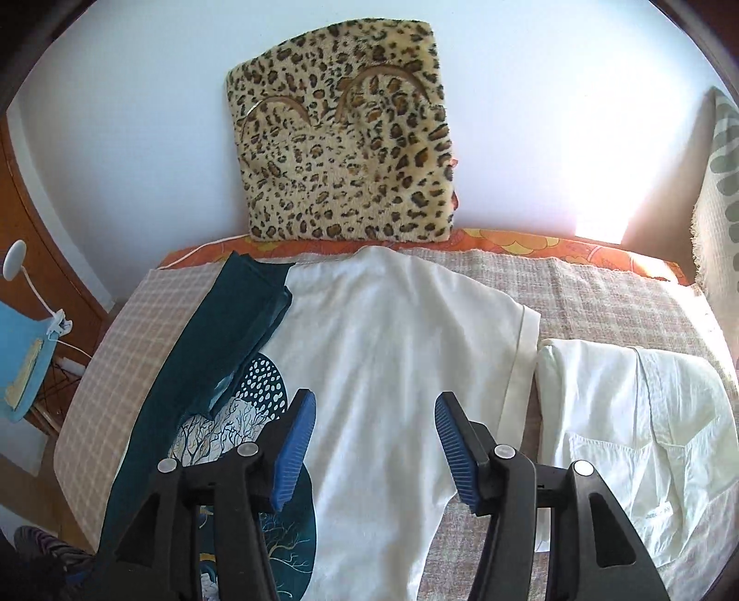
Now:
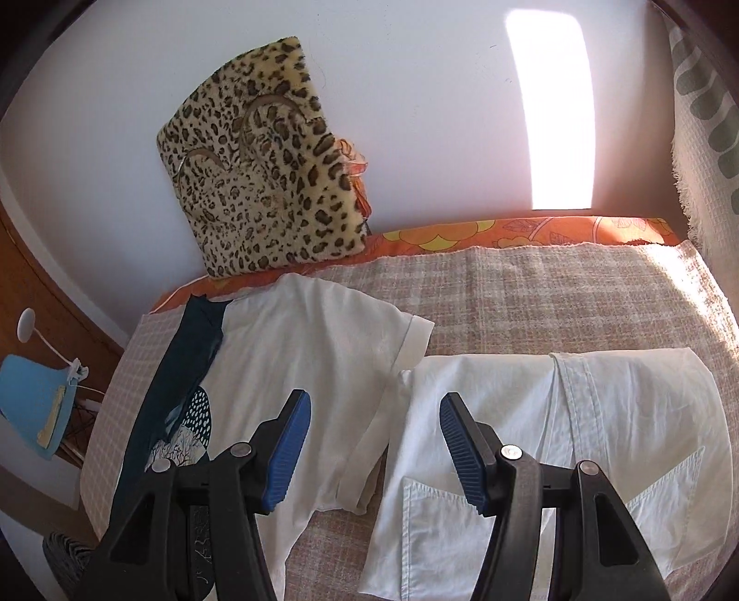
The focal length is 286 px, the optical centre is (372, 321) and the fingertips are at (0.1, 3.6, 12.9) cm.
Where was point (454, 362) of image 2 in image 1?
[577, 345]
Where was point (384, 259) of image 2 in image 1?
[478, 251]
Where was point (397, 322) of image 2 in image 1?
[513, 309]
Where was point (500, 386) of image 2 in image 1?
[611, 364]
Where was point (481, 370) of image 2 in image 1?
[596, 352]
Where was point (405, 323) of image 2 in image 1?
[519, 311]
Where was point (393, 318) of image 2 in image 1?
[508, 305]
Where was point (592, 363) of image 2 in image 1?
[656, 356]
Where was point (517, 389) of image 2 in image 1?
[619, 367]
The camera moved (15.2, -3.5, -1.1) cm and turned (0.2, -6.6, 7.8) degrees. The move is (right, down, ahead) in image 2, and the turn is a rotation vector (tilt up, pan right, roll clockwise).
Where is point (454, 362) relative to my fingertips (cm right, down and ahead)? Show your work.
Match in image 1: (577, 345)
Lens distortion: too large to triangulate
Estimated depth: about 19.9 cm
Right of the camera: about 5.9 cm
Down from the camera: about 3.0 cm
From the fingertips = (right, down, depth) - fingertips = (5.9, 3.0, 19.9) - (0.1, 3.6, 12.9) = (5.8, -0.6, 7.0) cm
Would the fingertips close on that exact spot? no
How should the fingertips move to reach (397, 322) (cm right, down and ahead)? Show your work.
Match in image 1: (513, 309)
Lens distortion: too large to triangulate
Estimated depth: about 27.4 cm
Right of the camera = (x - centre x) * depth / focal length = (397 - 372) * 27.4 / 286 = 2.4 cm
Down from the camera = (y - centre y) * depth / focal length = (322 - 321) * 27.4 / 286 = 0.1 cm
From the fingertips = (right, down, depth) - fingertips = (2.4, 0.1, 27.4) - (0.1, 3.6, 12.9) = (2.3, -3.5, 14.5) cm
Would the fingertips close on that exact spot? no
